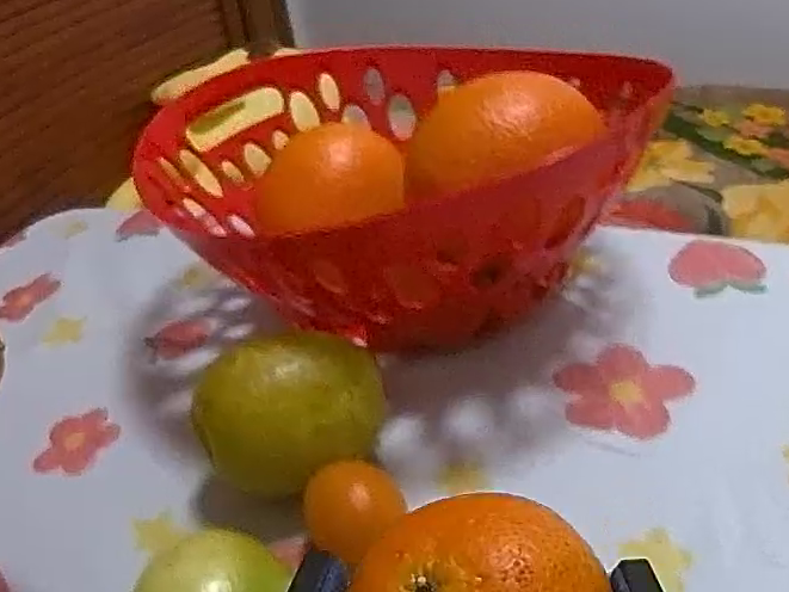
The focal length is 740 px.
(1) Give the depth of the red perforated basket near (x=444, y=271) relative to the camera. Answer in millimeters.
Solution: Around 248 mm
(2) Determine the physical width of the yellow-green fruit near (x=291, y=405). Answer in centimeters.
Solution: Around 6.5 cm
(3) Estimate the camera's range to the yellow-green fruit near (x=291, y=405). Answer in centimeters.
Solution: Around 22.8 cm
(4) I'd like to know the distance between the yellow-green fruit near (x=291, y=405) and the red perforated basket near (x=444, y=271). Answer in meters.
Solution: Around 0.068 m
